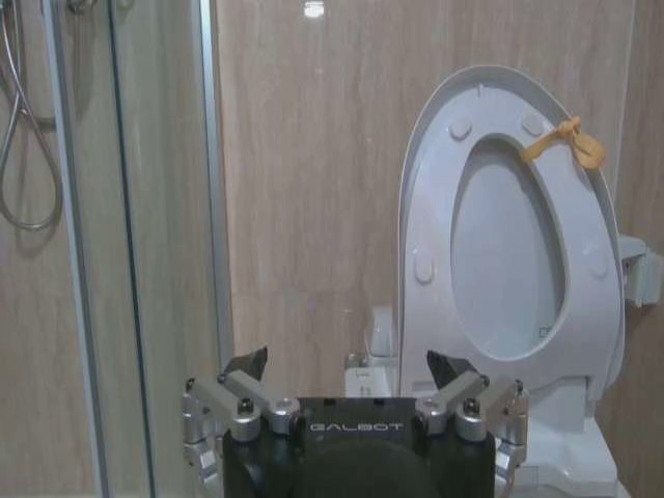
Between pixel 614,148 and pixel 163,438, the nearer to the camera turns out to be pixel 163,438.
Pixel 163,438 and pixel 346,105 are 71.2 cm apart.
The camera is separated from pixel 370,285 by 93.1 cm.
The camera depth at pixel 34,446 is 95.2 cm.
Between pixel 475,305 and pixel 404,110, the greater distance from the camera belongs to pixel 404,110.
Measured in 3D, the distance from pixel 614,148 to pixel 370,285 is 70.9 cm.
